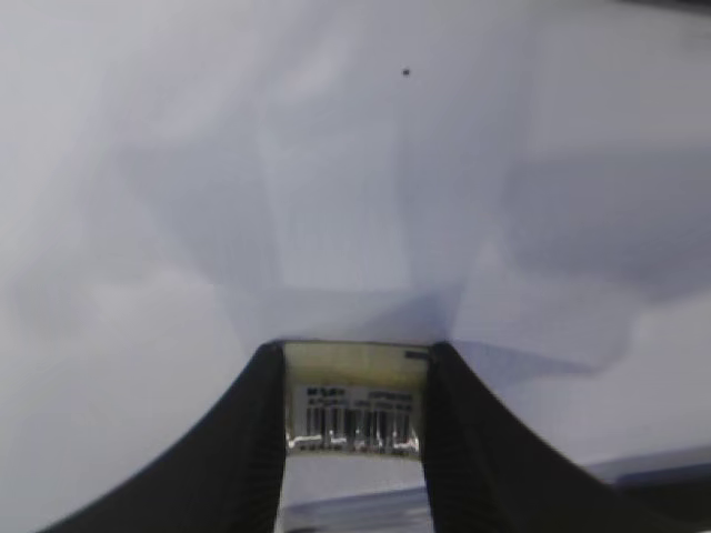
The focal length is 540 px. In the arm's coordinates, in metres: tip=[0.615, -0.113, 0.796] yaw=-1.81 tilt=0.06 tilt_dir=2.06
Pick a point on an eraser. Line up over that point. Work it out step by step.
Eraser: pixel (353, 418)
Where the gripper would land: (352, 359)
Error right in the image ≈ 0.001 m
Error up in the image ≈ -0.005 m
Image right, in the arm's axes = (cos(yaw), sin(yaw)) = (cos(-1.81), sin(-1.81)) = (-0.237, -0.972)
Image up, in the arm's axes = (-sin(yaw), cos(yaw)) = (0.972, -0.237)
Move = error right · image right + error up · image up = 0.001 · (-0.237, -0.972) + (-0.005) · (0.972, -0.237) = (-0.005, 0.000) m
Goal = tip + move = (0.615, -0.113) + (-0.005, 0.000) = (0.610, -0.113) m
Distance to move = √((-0.005)² + 0.000²) = 0.005 m
Lined up already (within 0.02 m)? 0.005 < 0.02, so yes
